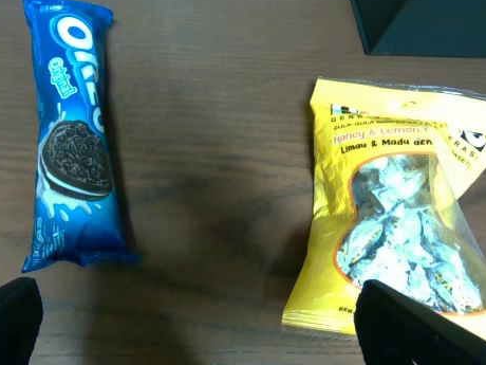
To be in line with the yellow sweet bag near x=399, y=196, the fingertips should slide 10.6 centimetres right.
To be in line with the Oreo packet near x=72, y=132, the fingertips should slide 6.4 centimetres left.
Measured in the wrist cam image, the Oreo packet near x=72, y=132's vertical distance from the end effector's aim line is 1.3 centimetres up.
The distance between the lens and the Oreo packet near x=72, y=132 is 17.9 centimetres.
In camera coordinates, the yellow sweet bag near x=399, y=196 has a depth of 17.6 centimetres.
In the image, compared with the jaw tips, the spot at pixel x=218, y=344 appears lower.
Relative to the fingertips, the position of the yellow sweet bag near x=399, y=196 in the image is higher.
